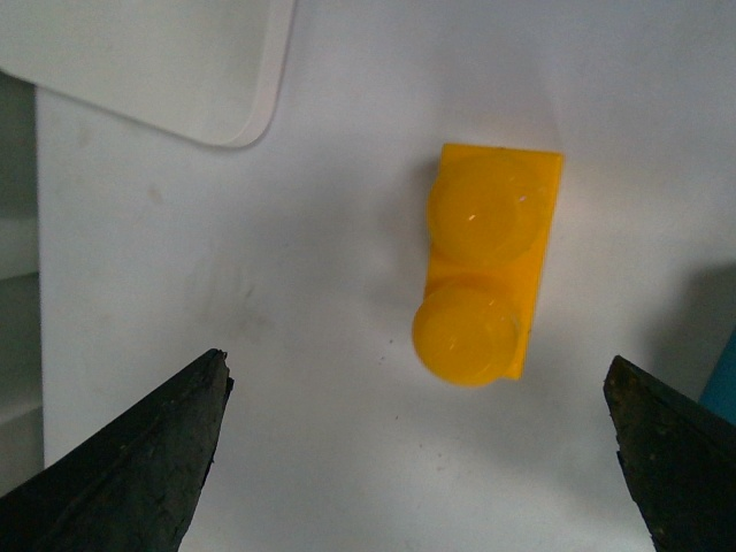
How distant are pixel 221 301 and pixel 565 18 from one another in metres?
0.192

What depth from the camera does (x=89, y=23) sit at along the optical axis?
0.211m

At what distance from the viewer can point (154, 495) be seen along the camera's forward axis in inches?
2.90

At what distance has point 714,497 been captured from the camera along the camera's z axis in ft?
0.235

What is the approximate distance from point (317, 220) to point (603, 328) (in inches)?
4.73

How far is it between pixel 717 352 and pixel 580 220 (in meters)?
0.060

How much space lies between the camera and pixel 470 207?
11.5 cm

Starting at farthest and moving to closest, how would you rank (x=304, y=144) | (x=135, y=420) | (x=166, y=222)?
(x=166, y=222), (x=304, y=144), (x=135, y=420)

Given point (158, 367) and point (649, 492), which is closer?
point (649, 492)

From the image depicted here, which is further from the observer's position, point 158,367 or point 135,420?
point 158,367

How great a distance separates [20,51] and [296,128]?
0.523 feet

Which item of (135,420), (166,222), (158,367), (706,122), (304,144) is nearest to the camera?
(135,420)

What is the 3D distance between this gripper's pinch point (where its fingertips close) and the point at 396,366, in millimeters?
100

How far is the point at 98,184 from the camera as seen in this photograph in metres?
0.259

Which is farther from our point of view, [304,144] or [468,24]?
[304,144]

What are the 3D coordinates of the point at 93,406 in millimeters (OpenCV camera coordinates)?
(-188, 85, 312)

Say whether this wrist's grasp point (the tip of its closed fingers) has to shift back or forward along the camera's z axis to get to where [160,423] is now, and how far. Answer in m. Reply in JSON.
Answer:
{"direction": "back", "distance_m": 0.027}

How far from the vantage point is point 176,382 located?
86 mm

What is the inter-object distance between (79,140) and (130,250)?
68 millimetres

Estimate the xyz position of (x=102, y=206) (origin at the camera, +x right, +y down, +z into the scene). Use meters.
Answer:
(-0.152, -0.044, 0.262)

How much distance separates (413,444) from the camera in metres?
0.205

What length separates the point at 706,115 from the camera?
0.448 feet

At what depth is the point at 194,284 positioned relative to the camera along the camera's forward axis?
0.243 m

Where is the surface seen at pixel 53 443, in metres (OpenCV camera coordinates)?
(-0.238, 0.122, 0.345)

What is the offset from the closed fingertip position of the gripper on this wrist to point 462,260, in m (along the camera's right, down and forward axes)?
(0.015, -0.024, 0.020)

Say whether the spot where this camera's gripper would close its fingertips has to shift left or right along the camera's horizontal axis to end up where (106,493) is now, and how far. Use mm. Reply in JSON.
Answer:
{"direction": "left", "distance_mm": 46}

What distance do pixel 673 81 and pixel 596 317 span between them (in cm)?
7.8
